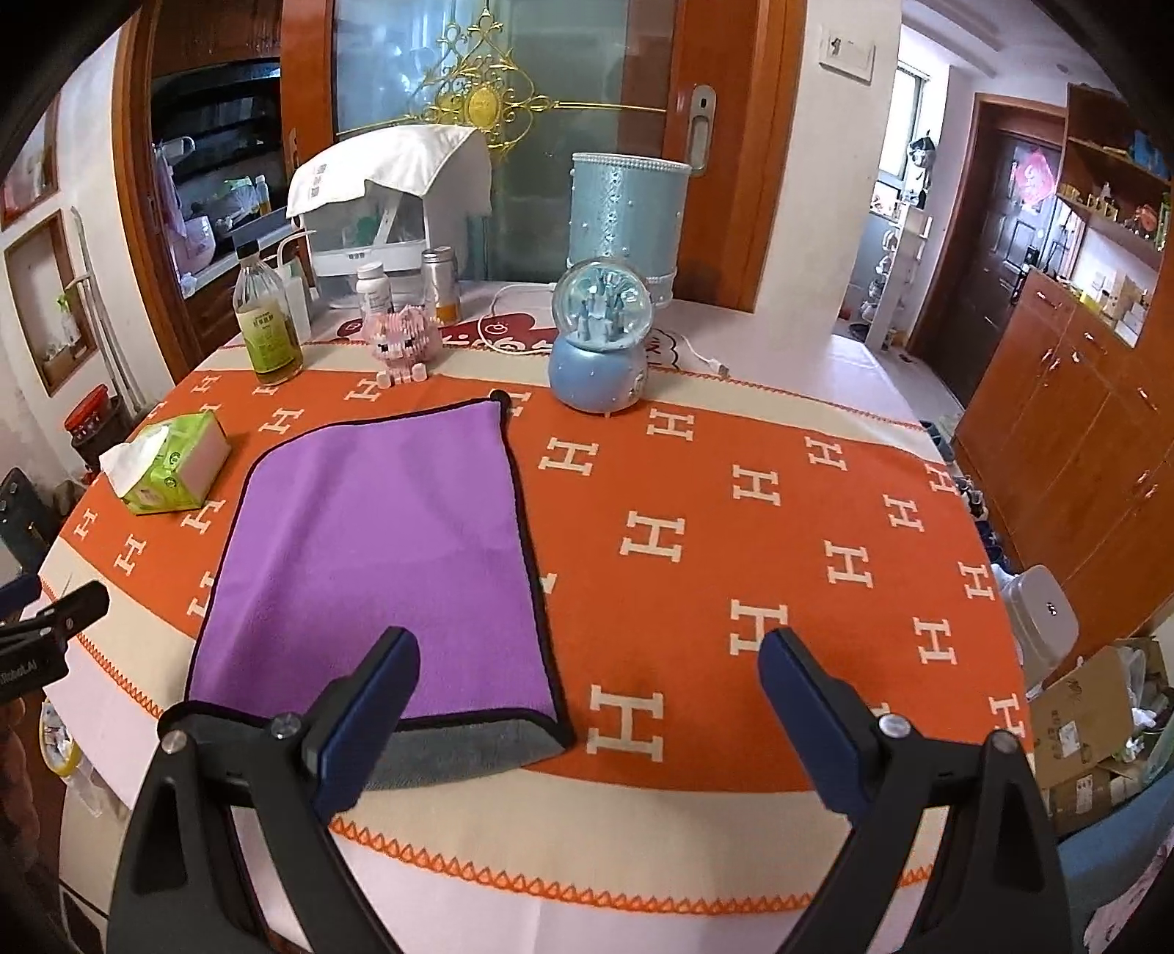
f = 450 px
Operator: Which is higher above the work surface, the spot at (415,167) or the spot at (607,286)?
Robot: spot at (415,167)
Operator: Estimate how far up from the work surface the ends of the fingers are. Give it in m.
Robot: 0.153
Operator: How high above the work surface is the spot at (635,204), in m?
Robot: 0.195
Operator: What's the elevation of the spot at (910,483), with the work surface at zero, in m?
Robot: 0.000
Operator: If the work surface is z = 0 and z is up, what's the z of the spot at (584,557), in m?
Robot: 0.000
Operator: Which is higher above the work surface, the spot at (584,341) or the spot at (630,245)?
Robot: spot at (630,245)
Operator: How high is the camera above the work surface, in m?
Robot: 0.274
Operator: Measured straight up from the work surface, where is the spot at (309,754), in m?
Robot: 0.191
